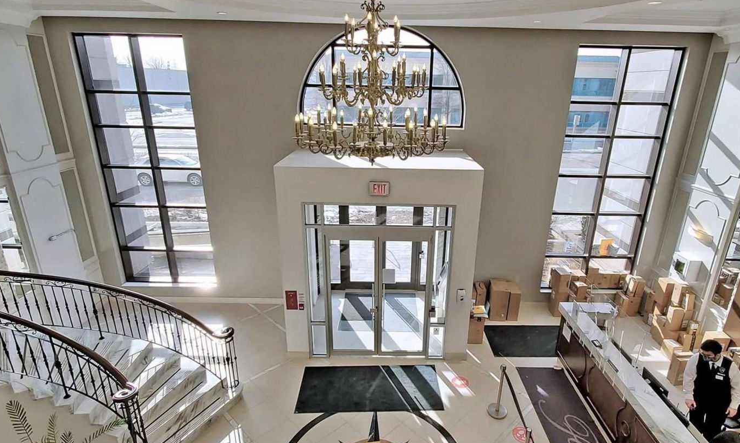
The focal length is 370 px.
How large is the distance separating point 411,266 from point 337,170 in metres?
1.81

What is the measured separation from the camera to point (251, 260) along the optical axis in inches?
263

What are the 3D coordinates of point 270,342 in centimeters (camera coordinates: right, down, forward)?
(-154, 189, 590)

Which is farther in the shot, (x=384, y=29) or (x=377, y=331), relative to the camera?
(x=377, y=331)

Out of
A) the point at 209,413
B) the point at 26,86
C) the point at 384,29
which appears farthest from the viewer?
the point at 26,86

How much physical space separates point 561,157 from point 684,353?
3.27 metres

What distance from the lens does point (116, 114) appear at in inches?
241

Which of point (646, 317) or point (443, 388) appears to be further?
point (646, 317)

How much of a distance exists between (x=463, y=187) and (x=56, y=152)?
244 inches

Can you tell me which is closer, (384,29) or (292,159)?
(384,29)

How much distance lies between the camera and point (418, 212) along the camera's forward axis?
514cm

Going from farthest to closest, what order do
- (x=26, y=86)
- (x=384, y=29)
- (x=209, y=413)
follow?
1. (x=26, y=86)
2. (x=209, y=413)
3. (x=384, y=29)

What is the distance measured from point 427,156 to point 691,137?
14.4ft

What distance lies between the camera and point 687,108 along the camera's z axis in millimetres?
5572

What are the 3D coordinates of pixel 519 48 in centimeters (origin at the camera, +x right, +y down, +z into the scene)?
(227, -262, 536)

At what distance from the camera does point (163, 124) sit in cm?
611

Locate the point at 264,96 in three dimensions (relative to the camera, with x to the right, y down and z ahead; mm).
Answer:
(-1642, -1963, 5760)

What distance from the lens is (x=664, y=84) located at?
18.4 feet

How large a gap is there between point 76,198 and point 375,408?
582 centimetres

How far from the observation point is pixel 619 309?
16.8 ft

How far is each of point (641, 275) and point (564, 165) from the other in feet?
8.51

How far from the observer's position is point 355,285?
530 centimetres

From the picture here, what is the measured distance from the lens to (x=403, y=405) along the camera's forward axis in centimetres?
472
